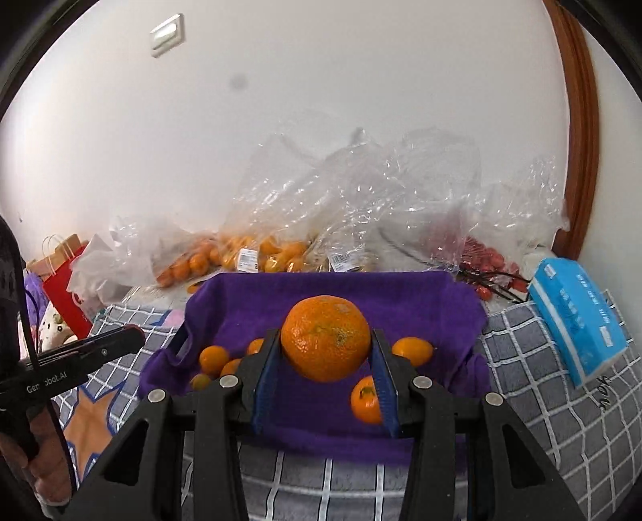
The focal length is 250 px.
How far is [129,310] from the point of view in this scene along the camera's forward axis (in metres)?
0.355

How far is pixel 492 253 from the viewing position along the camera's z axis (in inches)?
11.96

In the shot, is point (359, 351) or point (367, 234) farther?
point (367, 234)

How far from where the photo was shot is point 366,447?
5.61 inches

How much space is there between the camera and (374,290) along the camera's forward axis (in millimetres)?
302

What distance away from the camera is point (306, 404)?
0.680 feet

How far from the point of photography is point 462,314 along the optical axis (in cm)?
23.0

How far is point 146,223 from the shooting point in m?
0.327

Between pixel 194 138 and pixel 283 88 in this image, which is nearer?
pixel 283 88

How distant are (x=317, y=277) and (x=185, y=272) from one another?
0.899ft

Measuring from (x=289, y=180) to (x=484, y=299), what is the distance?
1.065 ft

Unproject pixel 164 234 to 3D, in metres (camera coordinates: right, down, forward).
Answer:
(-0.275, -0.066, 0.353)

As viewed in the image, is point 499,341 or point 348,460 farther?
point 499,341

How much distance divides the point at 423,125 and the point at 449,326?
0.308 meters

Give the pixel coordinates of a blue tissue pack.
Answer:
(578, 320)

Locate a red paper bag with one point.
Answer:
(66,280)

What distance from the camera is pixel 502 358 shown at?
0.669 feet

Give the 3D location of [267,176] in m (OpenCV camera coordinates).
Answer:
(-0.088, -0.144, 0.341)

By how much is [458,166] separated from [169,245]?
430 millimetres
